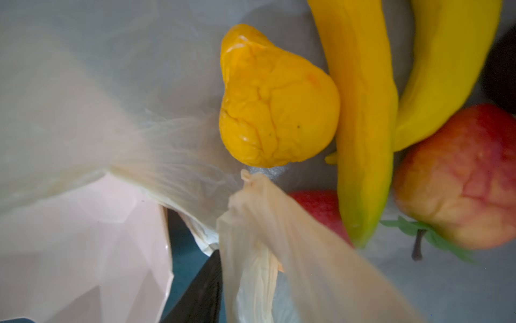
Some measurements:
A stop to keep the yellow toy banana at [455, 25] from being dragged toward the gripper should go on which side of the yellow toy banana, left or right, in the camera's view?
left
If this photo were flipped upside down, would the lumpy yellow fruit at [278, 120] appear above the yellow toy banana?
yes
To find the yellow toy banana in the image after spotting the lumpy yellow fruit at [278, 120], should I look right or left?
right
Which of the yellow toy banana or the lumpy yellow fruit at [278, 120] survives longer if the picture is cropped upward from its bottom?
the yellow toy banana
